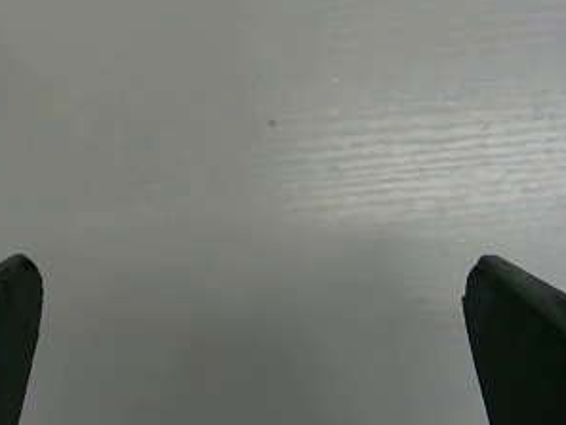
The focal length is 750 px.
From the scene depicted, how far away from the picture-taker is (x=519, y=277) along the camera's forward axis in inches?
5.10

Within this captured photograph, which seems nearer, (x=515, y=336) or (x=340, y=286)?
(x=515, y=336)

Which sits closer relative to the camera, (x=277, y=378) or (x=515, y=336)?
(x=515, y=336)

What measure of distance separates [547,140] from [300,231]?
9.5cm

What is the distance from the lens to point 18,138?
0.947 feet

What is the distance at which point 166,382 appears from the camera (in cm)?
28.1

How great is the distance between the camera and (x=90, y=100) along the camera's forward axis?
28.6 centimetres

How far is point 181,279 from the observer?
0.28 metres

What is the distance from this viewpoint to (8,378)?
12.9 cm

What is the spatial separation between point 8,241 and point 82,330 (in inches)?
1.79

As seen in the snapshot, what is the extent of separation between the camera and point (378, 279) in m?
0.28

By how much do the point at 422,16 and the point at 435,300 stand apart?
4.08 inches

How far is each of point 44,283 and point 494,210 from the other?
17.0cm

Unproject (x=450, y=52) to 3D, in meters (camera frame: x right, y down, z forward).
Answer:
(0.061, -0.059, 0.273)

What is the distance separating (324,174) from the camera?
0.28 m

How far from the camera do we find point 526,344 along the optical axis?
0.385 feet

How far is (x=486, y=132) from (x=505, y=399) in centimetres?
16.0

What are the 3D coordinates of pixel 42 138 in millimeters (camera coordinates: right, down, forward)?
(-94, -29, 288)

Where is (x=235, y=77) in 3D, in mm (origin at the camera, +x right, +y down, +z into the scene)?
(-18, -51, 281)

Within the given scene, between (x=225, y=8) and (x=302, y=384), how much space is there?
14.3 centimetres
